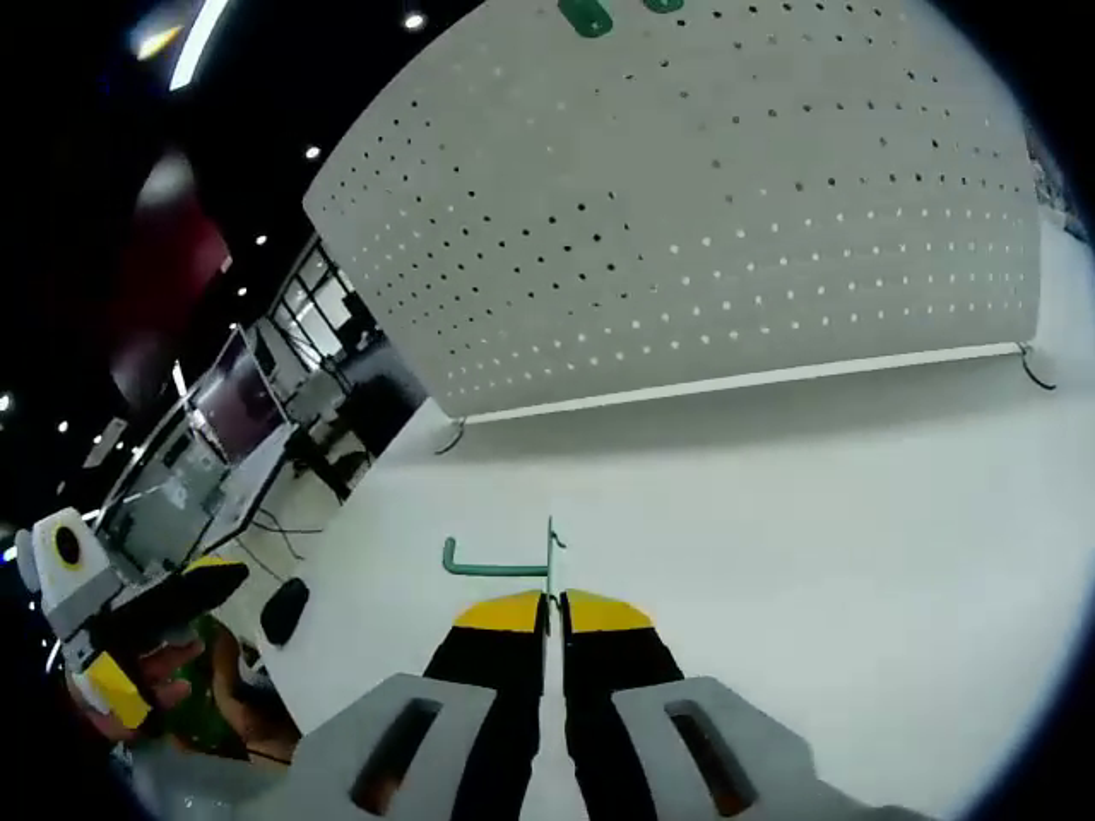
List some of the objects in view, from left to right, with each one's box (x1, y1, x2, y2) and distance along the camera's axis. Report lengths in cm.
black computer mouse: [260, 578, 310, 647], 29.2 cm
black office chair: [339, 375, 421, 457], 236.2 cm

